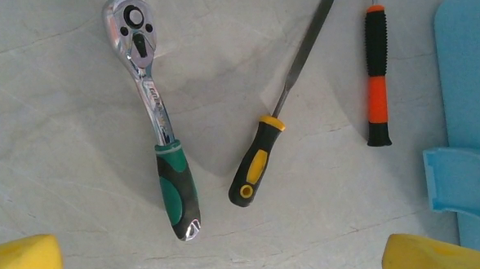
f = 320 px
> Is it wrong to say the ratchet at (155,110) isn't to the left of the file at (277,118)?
yes
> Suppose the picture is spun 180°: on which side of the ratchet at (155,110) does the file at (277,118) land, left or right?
left
